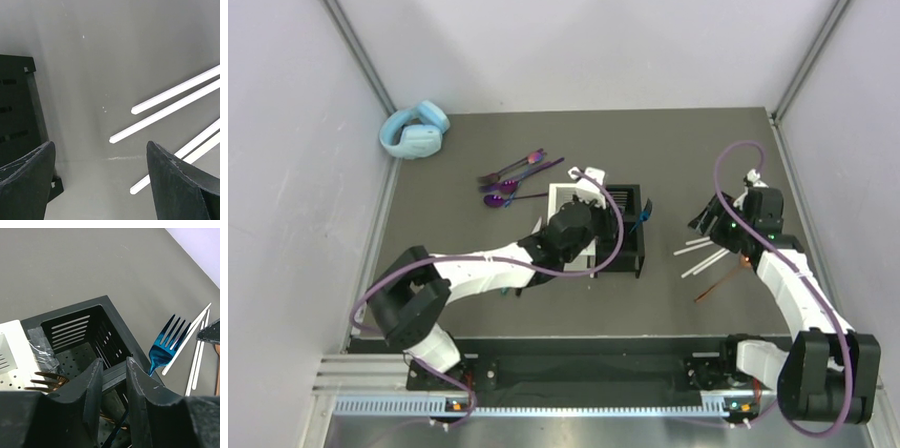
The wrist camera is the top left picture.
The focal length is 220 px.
Measured against the claw, the white sticks @ (205,77) lies right.
The range from the camera to the white sticks @ (205,77) is 194 millimeters.
